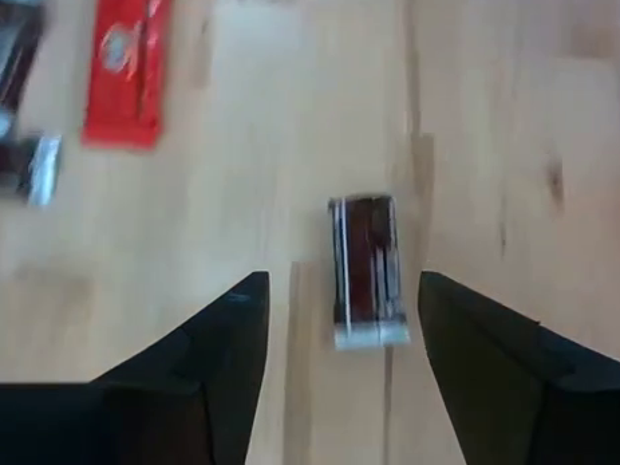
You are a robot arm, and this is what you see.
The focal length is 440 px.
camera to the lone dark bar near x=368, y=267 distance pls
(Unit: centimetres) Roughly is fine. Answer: 20 centimetres
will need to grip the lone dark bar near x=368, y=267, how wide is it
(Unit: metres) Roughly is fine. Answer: 0.03 metres
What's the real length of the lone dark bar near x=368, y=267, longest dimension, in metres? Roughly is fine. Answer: 0.07 metres
